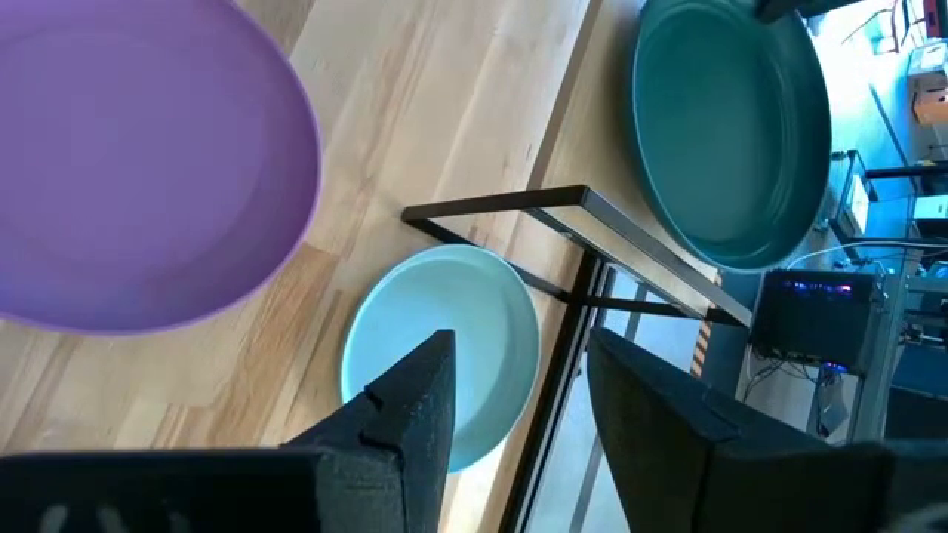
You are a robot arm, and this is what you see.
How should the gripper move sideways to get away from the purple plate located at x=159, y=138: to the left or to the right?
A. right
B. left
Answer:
A
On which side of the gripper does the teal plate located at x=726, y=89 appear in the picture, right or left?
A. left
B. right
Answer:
B
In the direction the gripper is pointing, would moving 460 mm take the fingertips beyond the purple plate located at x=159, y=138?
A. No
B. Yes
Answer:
B
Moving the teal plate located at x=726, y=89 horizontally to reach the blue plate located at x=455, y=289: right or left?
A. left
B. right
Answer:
A
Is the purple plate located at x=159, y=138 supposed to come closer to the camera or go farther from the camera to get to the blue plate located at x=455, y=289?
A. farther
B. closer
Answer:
A
